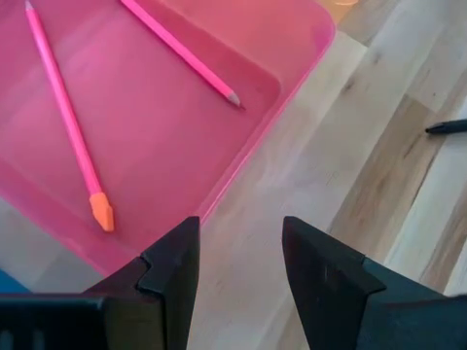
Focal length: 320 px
After mirroring the image top-to-bottom, on which side of the gripper, left or right, would the pink pencil located at (x=100, y=204) sit?
[a] left
[b] right
Answer: a
Moving sideways at a steady speed, the pink pencil located at (x=100, y=204) would exit the picture slowest by heading which way, right or left?
[a] left
[b] right
Answer: b
